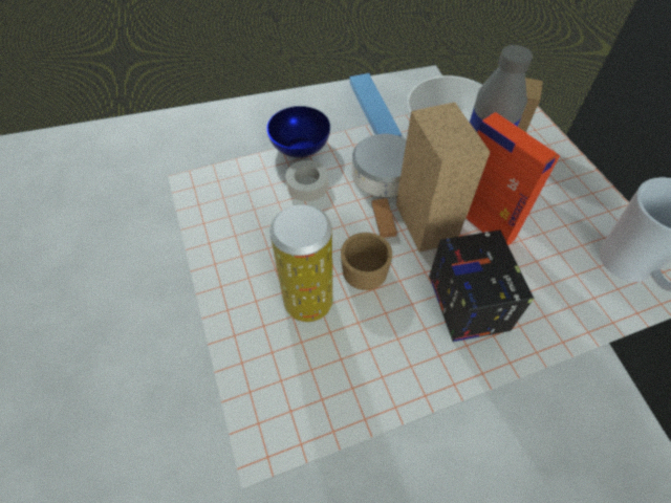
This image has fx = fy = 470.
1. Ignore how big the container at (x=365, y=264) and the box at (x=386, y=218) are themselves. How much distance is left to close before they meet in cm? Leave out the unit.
2.2
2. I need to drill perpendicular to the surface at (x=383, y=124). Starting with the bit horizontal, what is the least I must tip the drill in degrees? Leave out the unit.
90
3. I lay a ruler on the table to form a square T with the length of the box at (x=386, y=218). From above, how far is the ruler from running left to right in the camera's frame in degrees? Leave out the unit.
9
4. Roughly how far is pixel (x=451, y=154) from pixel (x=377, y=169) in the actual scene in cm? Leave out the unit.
15.2
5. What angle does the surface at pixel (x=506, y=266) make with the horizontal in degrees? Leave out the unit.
0
